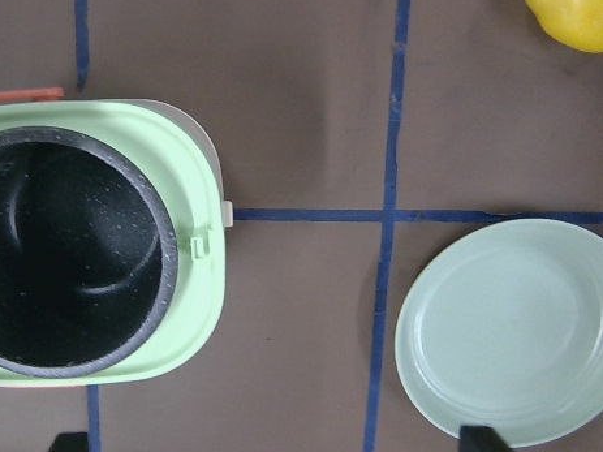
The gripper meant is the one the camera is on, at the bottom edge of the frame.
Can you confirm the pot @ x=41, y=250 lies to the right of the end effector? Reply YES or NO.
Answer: NO
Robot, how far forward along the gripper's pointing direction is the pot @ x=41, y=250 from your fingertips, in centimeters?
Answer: 27.0 centimeters
